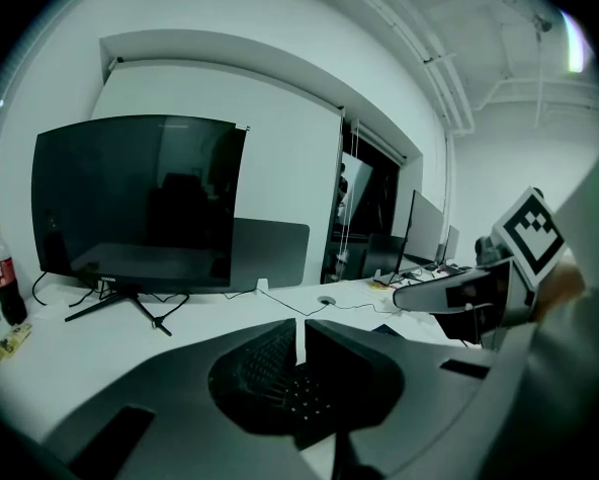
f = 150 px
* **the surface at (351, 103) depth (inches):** 28.1
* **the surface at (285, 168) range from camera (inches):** 26.6
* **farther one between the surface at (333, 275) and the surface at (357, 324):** surface at (333, 275)
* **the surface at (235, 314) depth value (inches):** 14.9
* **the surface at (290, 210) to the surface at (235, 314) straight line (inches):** 20.1
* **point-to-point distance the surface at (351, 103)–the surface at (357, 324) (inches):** 44.1
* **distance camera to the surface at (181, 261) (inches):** 11.3
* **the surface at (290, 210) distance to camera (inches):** 28.6
